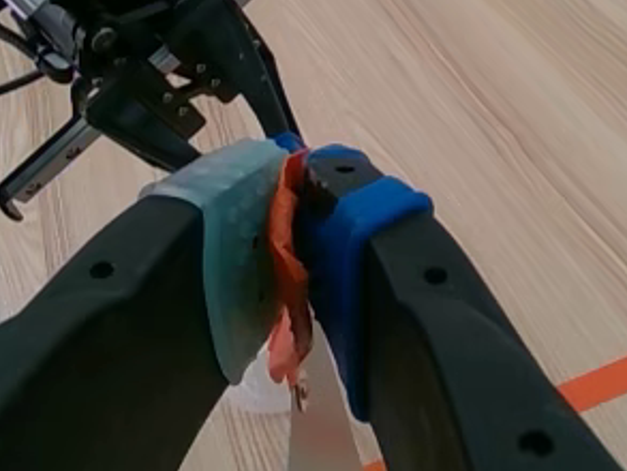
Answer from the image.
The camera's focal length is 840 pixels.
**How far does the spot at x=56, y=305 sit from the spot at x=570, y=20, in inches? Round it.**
~27 in

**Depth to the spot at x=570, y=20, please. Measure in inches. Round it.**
The spot at x=570, y=20 sits about 28 in away.

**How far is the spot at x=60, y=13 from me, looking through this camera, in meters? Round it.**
The depth is 0.32 m.

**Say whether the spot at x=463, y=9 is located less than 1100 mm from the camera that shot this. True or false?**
true

